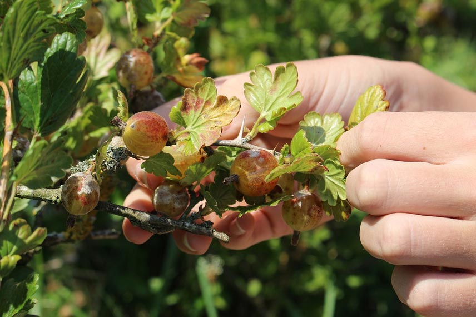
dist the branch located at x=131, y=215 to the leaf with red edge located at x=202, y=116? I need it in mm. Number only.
47
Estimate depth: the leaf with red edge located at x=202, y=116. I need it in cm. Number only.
26.4
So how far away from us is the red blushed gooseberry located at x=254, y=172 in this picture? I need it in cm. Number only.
26.4
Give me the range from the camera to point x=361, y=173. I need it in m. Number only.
0.268
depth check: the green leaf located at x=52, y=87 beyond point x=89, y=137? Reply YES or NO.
NO.
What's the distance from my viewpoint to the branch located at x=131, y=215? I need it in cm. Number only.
26.9
